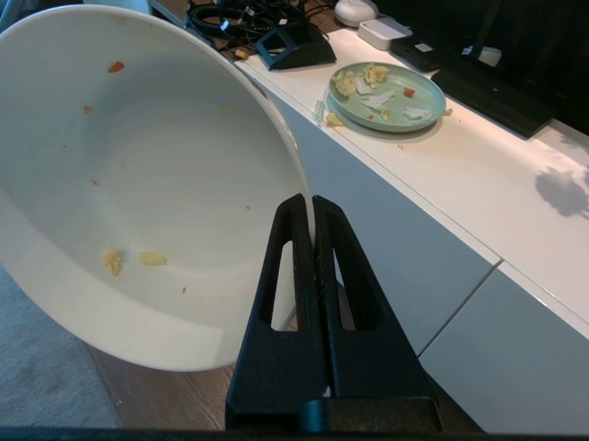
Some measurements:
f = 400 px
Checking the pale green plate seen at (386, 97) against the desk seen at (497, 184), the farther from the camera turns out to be the pale green plate.
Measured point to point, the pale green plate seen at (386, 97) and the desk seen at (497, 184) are 9.5 inches apart.
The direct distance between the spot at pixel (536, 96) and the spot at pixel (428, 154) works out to 10.9 inches.
